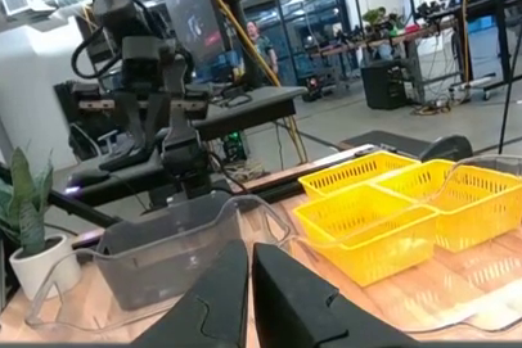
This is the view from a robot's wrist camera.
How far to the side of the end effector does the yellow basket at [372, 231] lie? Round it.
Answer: 17 centimetres right
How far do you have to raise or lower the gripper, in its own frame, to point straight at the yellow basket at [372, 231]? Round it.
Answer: 16 centimetres down
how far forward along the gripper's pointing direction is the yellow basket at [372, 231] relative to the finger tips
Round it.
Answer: 32 centimetres
